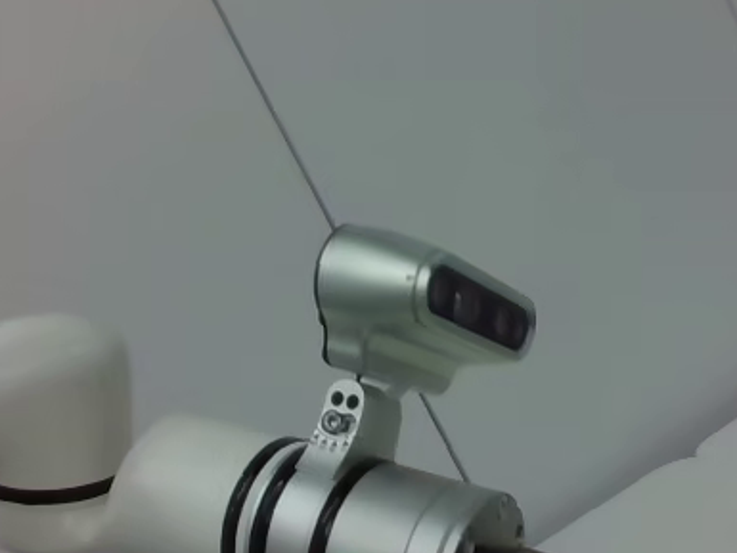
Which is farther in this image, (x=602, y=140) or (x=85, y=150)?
(x=602, y=140)

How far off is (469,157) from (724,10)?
0.257 m

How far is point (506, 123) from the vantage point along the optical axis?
2.947ft

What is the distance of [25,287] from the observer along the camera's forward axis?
79.1cm

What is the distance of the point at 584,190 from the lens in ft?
3.009

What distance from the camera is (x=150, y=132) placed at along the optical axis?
0.816 meters

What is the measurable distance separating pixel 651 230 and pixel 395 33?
0.262 meters

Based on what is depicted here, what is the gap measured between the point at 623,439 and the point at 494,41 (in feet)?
1.086

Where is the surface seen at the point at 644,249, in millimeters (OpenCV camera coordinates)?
(223, -22, 932)

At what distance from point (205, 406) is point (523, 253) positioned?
272 millimetres

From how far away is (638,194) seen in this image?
3.054 feet

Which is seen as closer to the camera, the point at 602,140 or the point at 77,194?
the point at 77,194

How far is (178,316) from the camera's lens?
2.696 feet

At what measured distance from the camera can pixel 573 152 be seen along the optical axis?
91.4cm

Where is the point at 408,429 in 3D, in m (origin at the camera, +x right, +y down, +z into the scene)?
(0.030, 0.116, 0.874)

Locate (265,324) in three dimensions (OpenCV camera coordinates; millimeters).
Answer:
(-75, 35, 840)

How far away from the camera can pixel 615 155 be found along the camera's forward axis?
0.925 metres

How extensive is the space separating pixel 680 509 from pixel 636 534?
0.114 ft

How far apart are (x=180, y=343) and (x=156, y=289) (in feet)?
0.136

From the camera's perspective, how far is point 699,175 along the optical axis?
947mm
